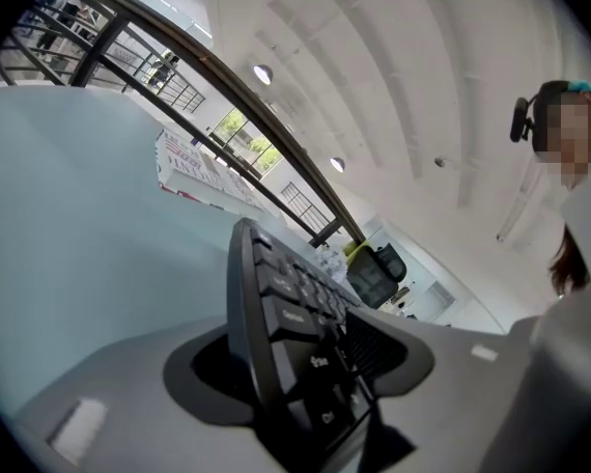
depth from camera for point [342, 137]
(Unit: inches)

~180.9 inches

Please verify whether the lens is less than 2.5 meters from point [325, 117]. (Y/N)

N

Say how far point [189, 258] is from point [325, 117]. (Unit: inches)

~230.9 inches

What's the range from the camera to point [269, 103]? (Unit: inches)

~192.4 inches

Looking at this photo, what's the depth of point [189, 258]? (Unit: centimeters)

~15.1 centimeters

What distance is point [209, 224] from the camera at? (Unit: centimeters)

~22.3 centimeters

